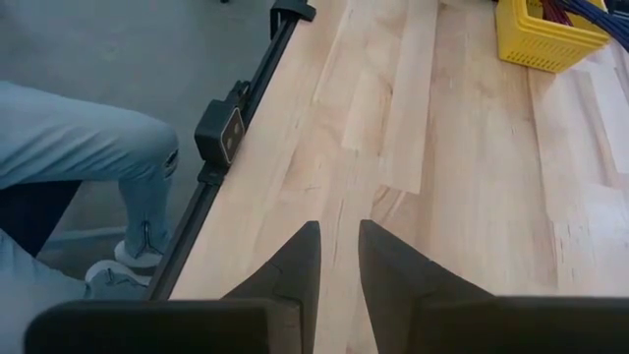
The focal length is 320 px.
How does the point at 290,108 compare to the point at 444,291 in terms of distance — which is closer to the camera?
the point at 444,291

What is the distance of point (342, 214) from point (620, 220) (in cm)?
30.5

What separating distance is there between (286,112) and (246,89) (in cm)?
5.4

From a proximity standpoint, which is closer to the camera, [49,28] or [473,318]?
[473,318]

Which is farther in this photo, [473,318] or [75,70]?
[75,70]

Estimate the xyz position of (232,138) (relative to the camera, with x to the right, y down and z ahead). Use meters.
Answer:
(-0.075, -0.039, 0.302)

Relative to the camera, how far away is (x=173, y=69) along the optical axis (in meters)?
1.55

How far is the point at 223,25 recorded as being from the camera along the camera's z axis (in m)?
1.75

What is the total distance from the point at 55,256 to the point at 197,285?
43.88 inches

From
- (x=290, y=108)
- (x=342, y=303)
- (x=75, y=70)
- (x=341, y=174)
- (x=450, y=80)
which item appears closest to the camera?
(x=342, y=303)

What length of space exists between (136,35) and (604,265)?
197.6 cm

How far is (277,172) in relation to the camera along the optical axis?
327 mm

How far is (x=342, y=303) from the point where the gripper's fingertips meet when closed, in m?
0.18

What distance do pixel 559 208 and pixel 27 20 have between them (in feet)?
7.61

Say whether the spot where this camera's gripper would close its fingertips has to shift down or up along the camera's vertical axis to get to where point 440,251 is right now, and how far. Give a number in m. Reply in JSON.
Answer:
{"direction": "down", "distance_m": 0.050}

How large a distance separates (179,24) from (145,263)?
4.377 ft

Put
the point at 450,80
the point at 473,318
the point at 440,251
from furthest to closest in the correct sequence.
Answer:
the point at 450,80 → the point at 440,251 → the point at 473,318

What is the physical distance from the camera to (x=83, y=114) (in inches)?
22.38

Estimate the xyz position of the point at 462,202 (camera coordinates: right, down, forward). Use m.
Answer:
(0.157, 0.024, 0.332)

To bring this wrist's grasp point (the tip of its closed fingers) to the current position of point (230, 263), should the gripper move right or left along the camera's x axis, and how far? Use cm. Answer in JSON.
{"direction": "left", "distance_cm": 8.1}

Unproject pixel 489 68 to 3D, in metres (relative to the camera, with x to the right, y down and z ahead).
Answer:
(0.250, -0.156, 0.444)

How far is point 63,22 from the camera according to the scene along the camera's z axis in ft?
5.39

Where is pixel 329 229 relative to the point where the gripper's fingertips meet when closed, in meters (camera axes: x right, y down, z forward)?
(0.006, 0.029, 0.192)

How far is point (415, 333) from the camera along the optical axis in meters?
0.07

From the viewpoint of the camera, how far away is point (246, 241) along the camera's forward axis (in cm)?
28.8

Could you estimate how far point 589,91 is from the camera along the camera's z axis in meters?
0.44

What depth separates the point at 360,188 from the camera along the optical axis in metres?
0.33
